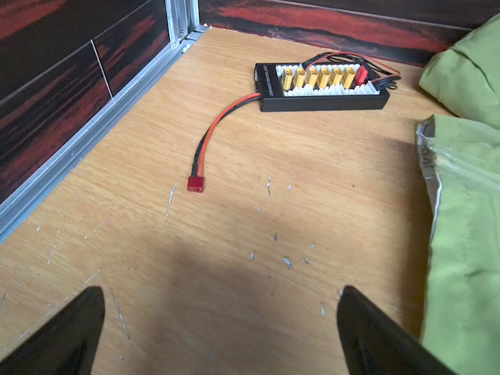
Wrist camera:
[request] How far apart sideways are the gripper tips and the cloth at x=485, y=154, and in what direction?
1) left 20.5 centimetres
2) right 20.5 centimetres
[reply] 2
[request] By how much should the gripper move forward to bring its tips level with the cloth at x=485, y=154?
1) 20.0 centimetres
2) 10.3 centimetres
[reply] 2
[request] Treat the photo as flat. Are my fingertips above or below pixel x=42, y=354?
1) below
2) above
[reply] 2
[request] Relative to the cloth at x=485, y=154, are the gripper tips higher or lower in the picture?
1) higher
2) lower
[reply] 2
